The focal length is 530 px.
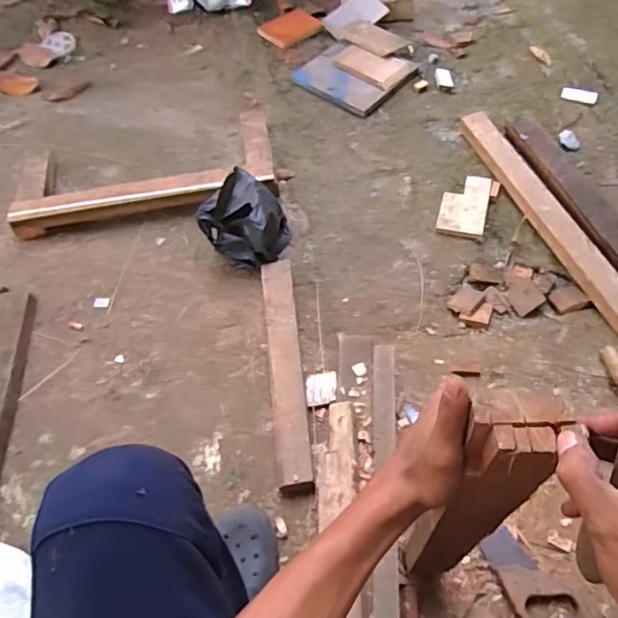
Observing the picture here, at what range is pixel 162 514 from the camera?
401mm

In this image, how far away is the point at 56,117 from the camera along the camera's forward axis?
152.5 centimetres

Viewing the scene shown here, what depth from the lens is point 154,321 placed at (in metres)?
1.116

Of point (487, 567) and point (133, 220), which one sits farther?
point (133, 220)

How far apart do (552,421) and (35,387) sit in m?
1.003

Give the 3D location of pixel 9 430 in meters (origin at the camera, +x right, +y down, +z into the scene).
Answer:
(-0.529, 0.218, 1.007)

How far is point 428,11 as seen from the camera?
5.184 ft

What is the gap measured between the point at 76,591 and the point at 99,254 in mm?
944

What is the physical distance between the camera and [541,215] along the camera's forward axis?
1088 mm

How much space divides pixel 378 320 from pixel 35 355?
685mm

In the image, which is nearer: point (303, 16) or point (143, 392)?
point (143, 392)

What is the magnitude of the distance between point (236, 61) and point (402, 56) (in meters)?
0.474

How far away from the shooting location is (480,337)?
3.287ft

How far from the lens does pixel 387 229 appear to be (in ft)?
3.832

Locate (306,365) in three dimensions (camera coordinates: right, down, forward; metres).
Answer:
(0.002, 0.107, 0.999)

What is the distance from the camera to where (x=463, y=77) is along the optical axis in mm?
1409

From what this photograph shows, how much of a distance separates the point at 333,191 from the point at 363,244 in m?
0.177

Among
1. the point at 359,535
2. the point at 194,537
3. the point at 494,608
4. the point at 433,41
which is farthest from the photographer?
the point at 433,41

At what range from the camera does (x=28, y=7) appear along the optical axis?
182.3 cm

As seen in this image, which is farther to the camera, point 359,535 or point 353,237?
point 353,237

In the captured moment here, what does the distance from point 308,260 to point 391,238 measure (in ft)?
0.623

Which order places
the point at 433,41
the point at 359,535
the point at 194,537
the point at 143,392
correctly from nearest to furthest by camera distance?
the point at 359,535 < the point at 194,537 < the point at 143,392 < the point at 433,41

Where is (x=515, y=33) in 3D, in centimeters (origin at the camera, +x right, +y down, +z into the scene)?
(61.3, -81.0, 151.0)
